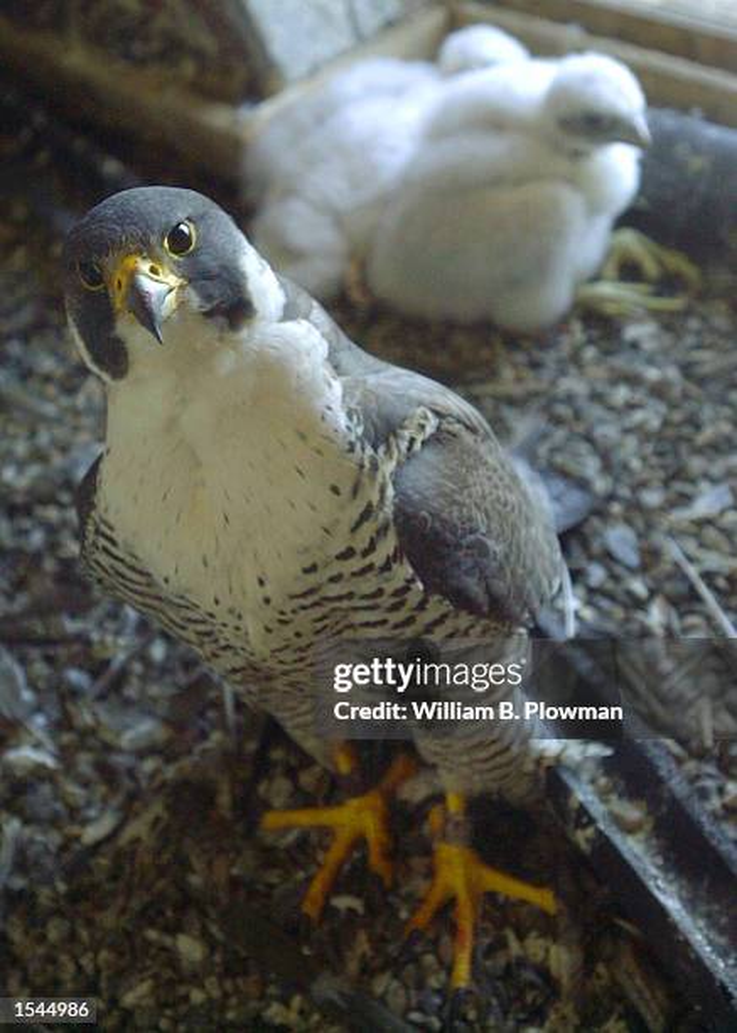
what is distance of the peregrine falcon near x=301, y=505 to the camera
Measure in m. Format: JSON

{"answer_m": 0.640}

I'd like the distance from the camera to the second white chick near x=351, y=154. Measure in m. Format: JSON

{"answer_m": 1.003}

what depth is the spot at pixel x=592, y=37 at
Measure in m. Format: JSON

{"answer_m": 1.076}

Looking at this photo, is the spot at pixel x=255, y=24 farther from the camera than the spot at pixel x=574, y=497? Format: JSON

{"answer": true}

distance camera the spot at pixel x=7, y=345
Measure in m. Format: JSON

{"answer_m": 1.055}

